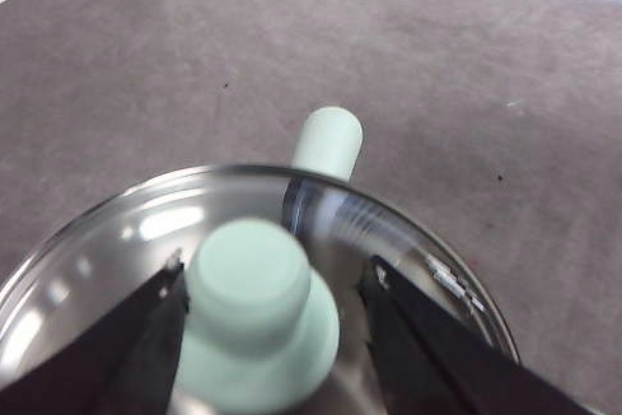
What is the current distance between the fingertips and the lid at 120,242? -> 0.101 metres
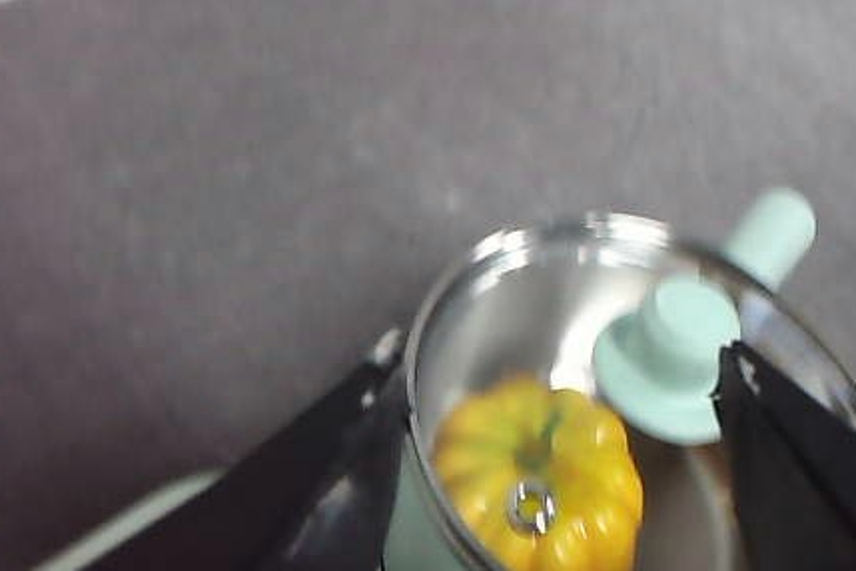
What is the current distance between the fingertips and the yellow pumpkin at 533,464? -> 0.191 metres
